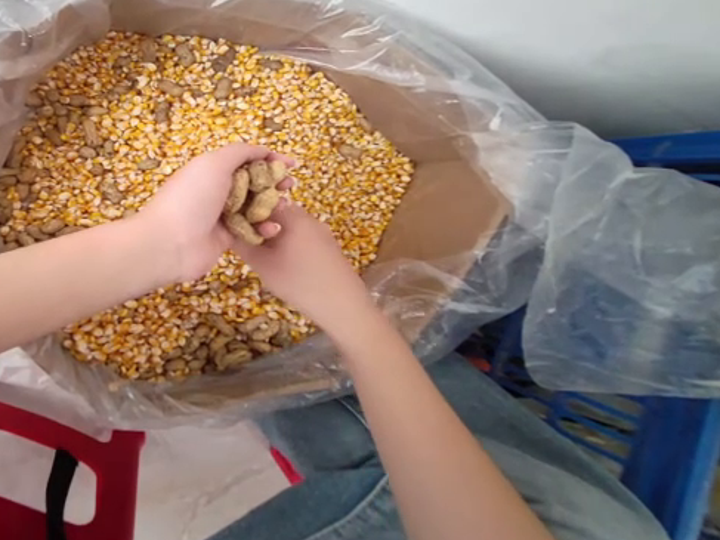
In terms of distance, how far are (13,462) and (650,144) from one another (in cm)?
85.4

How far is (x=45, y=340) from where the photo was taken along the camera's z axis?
13.40 inches

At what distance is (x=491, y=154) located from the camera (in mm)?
462

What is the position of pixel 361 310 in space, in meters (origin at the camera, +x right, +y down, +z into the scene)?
(-0.001, 0.028, 0.293)

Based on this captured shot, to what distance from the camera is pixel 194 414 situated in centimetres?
40.3

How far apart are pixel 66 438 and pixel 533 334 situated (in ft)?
1.659

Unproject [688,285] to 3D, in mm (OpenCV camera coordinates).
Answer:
(204, 1, 455)

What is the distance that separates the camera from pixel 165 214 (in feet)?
0.641

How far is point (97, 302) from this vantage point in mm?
180

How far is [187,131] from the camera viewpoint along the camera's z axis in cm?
40.7

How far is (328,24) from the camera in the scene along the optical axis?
38.0 cm

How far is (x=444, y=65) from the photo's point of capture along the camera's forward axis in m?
0.418

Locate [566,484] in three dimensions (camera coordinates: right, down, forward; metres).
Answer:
(0.099, 0.152, 0.391)

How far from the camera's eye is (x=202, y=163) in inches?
8.47

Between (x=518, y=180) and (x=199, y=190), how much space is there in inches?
12.77
